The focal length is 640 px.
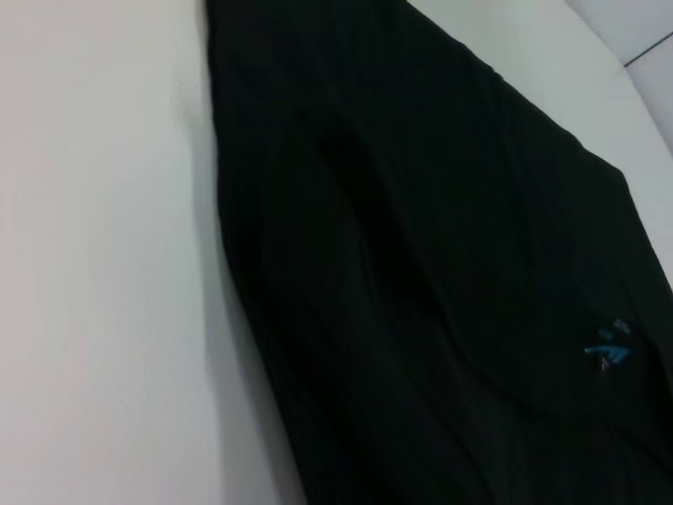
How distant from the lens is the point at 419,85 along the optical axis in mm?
424

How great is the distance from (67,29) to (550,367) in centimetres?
28.8

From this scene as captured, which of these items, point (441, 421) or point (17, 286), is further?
point (441, 421)

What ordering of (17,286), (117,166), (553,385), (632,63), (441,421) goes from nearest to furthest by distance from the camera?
(17,286) → (117,166) → (441,421) → (553,385) → (632,63)

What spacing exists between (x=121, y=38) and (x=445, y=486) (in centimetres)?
20.7

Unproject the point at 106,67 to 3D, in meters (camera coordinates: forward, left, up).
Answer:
(0.236, 0.081, 0.069)

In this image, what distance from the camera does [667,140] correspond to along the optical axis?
1.069 meters

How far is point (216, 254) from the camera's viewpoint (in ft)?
0.745

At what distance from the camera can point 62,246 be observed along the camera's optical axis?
7.34 inches

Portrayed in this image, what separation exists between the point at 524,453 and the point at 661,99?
98.6cm

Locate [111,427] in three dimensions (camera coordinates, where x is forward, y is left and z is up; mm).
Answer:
(170, 57, -45)

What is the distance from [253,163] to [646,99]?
1.047m

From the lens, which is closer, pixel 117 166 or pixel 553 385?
pixel 117 166

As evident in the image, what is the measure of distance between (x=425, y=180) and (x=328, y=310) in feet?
0.500

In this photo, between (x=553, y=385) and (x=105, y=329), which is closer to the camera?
(x=105, y=329)

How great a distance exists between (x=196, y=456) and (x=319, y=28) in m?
0.256

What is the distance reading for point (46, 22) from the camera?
0.741 ft

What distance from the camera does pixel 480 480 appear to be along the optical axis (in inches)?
9.90

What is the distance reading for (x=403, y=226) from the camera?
30.3cm

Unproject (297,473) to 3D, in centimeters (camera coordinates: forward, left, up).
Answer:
(20.4, 1.0, -6.9)

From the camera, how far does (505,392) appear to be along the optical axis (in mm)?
310

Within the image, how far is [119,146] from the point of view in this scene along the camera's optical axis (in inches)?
8.68

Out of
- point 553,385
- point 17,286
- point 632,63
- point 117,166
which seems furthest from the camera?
point 632,63
